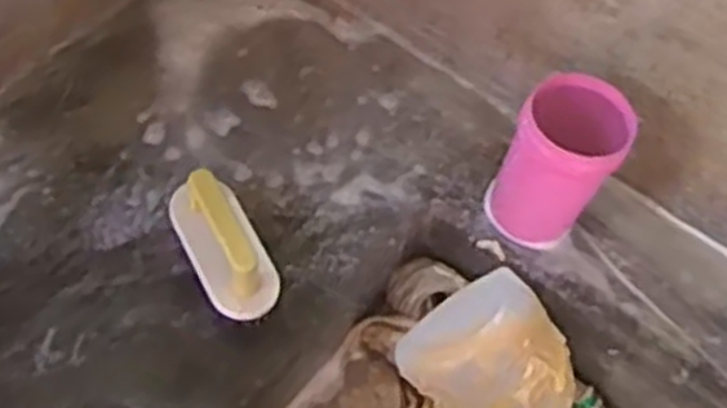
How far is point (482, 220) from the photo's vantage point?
85.1cm

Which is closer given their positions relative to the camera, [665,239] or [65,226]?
[65,226]

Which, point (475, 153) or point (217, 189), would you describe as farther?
point (475, 153)

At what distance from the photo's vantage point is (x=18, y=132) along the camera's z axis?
0.83 metres

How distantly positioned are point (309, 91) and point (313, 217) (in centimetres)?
14.6

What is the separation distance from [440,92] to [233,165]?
0.22 meters

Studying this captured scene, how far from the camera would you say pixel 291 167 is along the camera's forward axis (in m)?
0.85

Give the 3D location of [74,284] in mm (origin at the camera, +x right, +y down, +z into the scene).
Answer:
(-243, 68, 762)

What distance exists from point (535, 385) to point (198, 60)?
0.44m

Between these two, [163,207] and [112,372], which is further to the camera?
[163,207]

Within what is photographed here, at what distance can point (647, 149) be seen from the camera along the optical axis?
840 mm

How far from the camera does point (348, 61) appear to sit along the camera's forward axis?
0.93 meters

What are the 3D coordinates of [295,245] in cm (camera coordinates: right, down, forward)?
(-6.0, 3.7, 81.1)

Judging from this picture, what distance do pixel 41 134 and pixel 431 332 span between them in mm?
398

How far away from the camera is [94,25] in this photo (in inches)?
35.48

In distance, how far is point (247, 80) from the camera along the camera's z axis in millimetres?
905

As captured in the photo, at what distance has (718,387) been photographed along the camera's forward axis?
794 mm

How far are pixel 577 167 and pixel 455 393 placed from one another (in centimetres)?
21.8

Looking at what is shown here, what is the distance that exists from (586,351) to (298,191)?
290mm

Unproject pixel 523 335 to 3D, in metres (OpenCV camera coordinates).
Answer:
(0.133, 0.110, 0.790)

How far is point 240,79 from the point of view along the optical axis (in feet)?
2.97
